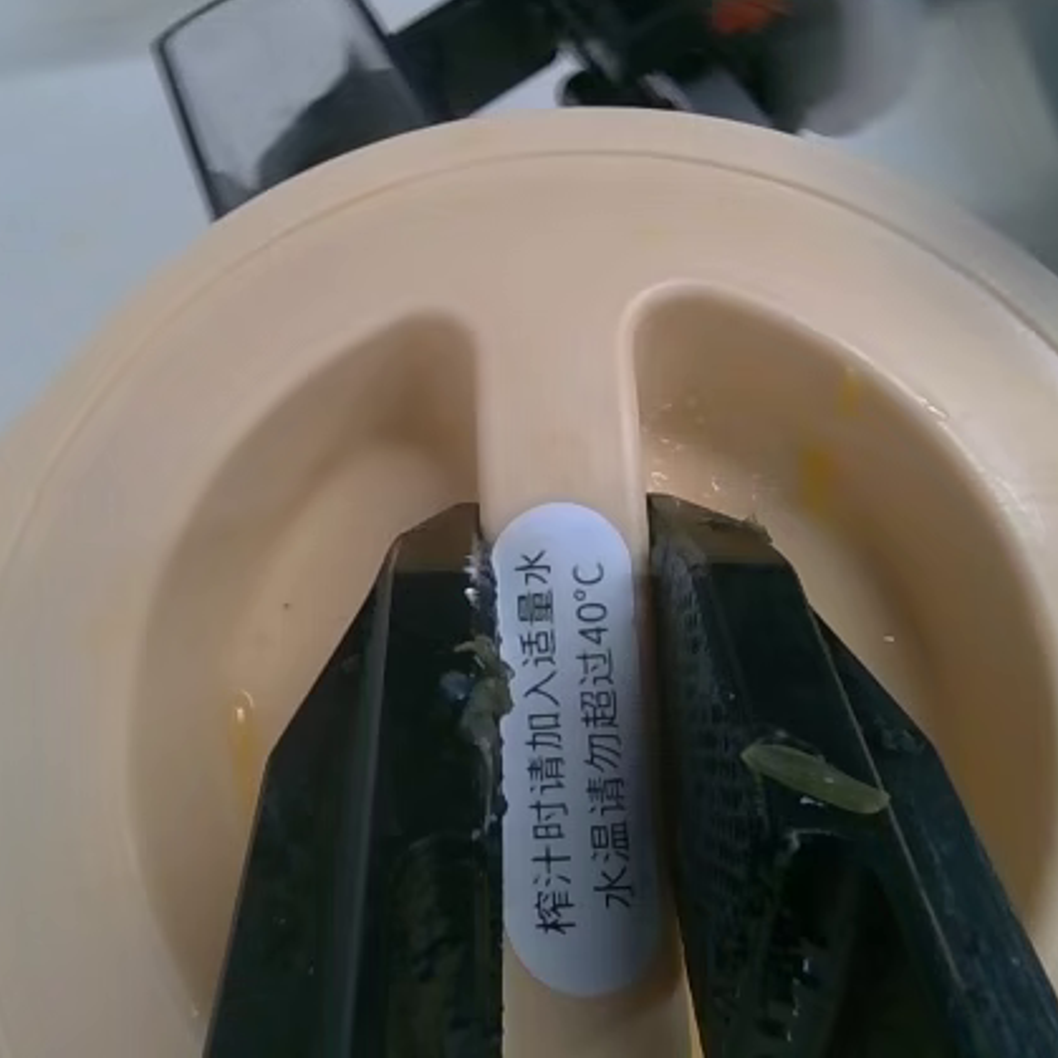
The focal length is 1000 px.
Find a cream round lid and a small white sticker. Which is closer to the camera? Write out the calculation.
Cream round lid: pixel (584, 306), depth ≈ 10.4 cm
Small white sticker: pixel (579, 832), depth ≈ 7.8 cm
Depths: 7.8 < 10.4
Closer to the camera: small white sticker
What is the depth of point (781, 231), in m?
0.108
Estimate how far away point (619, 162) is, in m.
0.114
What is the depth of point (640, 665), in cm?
8.3
